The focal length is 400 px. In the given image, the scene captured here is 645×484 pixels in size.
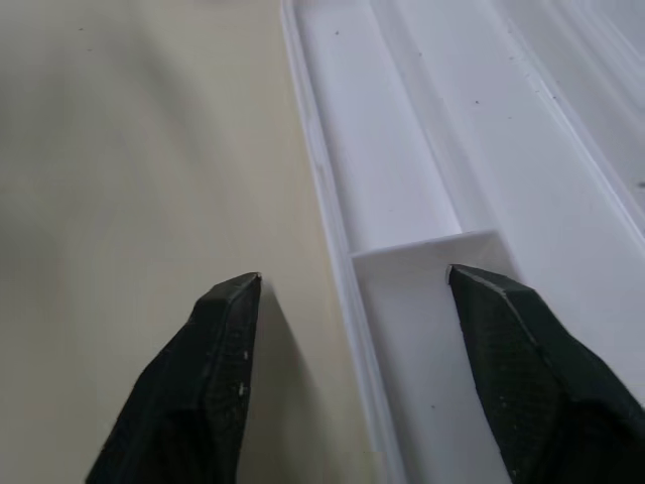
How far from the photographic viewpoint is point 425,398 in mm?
89

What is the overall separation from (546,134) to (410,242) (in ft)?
0.20

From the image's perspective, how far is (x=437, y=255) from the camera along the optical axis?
0.10 m

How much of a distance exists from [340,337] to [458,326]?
0.096 feet

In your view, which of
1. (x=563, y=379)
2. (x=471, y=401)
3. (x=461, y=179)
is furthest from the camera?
(x=461, y=179)

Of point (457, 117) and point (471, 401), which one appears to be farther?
point (457, 117)

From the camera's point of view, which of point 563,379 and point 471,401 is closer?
point 563,379

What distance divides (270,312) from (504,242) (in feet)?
0.22

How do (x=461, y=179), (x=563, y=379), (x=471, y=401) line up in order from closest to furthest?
1. (x=563, y=379)
2. (x=471, y=401)
3. (x=461, y=179)

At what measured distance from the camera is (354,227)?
115mm

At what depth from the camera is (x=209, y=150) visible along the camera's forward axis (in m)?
0.13

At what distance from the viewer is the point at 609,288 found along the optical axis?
4.04 inches

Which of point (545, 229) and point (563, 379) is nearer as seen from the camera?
point (563, 379)

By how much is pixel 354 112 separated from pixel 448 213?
5.0 cm

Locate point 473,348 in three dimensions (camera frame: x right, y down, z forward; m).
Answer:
(0.034, 0.023, 0.086)

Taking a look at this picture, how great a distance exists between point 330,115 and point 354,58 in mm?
31

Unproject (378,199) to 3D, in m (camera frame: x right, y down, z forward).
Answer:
(0.018, -0.014, 0.121)

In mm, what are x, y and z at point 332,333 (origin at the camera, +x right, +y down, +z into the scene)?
(3, 22, 98)

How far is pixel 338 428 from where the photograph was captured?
0.289 ft

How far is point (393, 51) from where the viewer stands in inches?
5.96

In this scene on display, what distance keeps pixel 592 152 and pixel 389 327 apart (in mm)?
87

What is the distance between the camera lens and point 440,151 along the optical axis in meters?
0.13

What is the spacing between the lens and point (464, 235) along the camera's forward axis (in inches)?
4.22
